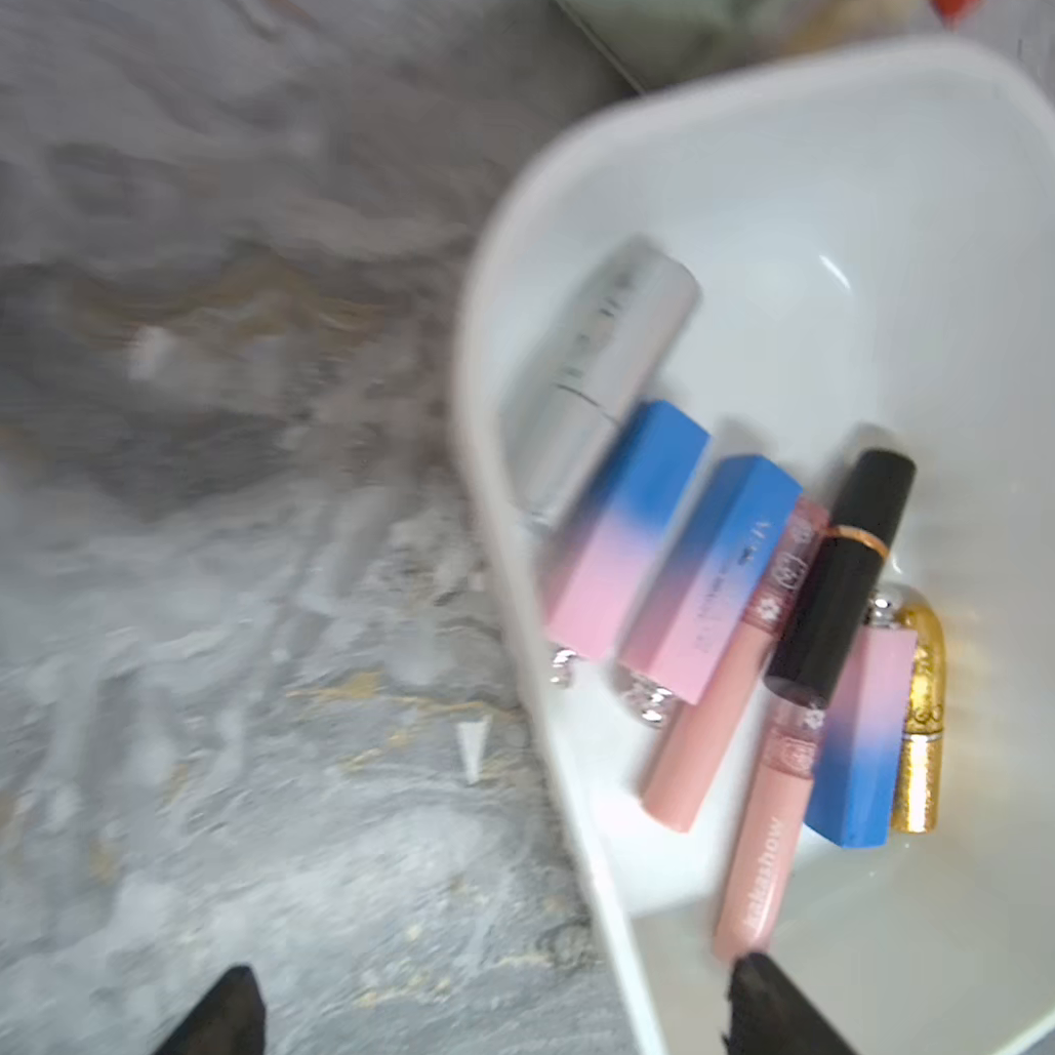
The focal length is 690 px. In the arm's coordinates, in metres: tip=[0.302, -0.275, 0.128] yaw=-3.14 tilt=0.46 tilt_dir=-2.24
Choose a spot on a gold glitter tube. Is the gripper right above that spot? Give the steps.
Gold glitter tube: pixel (916, 803)
Going straight down, the gripper lands at: (386, 744)
Offset right in the image ≈ 0.176 m
Offset up in the image ≈ -0.031 m
Image right, in the arm's axes = (cos(yaw), sin(yaw)) = (cos(-3.14), sin(-3.14)) = (-1.000, -0.002)
Image up, in the arm's axes = (-sin(yaw), cos(yaw)) = (0.002, -1.000)
Move = offset right * image right + offset up * image up = 0.176 * (-1.000, -0.002) + (-0.031) * (0.002, -1.000) = (-0.176, 0.031) m
Goal = tip + move = (0.302, -0.275) + (-0.176, 0.031) = (0.126, -0.244) m
Distance to move = sqrt((-0.176)^2 + 0.031^2) = 0.179 m
Lined up (within 0.02 m)? 0.179 >= 0.02, so no
